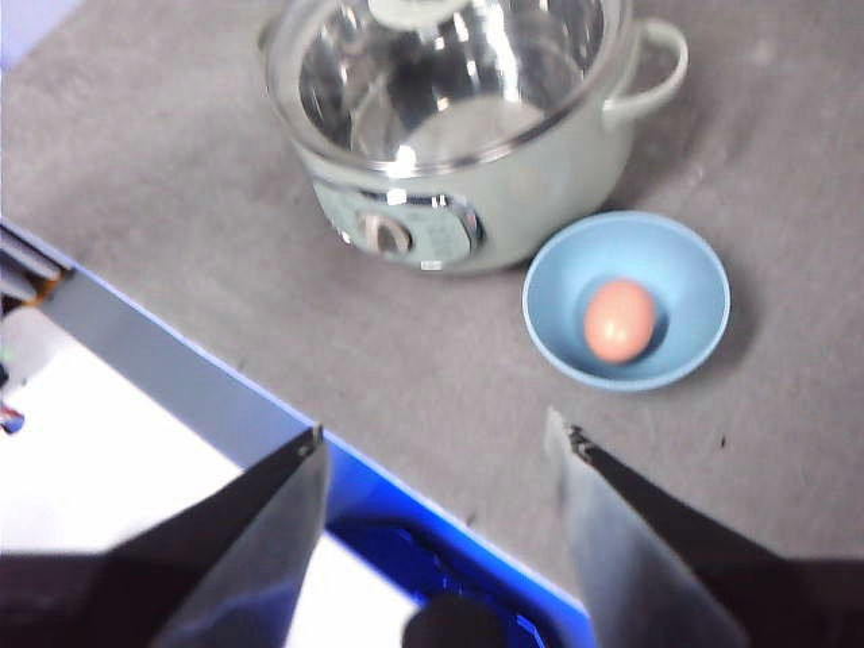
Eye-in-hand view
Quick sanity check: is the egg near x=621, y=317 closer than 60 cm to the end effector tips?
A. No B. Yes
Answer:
B
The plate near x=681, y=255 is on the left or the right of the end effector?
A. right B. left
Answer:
A
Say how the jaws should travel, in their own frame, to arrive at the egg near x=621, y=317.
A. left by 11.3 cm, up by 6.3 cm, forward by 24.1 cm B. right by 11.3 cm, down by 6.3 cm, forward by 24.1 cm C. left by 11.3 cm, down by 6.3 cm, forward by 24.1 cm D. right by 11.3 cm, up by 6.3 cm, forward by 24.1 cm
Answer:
B
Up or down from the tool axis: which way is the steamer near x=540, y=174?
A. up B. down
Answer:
A
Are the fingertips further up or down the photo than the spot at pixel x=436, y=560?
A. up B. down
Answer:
A
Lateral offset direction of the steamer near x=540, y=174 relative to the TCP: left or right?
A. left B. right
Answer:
B
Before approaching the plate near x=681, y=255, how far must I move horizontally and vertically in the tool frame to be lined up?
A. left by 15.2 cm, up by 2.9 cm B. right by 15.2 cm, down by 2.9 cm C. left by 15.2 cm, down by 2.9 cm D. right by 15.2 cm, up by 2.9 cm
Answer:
B
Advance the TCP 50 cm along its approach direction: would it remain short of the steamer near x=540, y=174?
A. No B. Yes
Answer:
A
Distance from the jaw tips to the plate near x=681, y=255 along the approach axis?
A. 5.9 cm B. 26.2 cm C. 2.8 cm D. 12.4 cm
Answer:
B
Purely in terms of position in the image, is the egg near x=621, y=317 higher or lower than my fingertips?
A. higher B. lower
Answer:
A
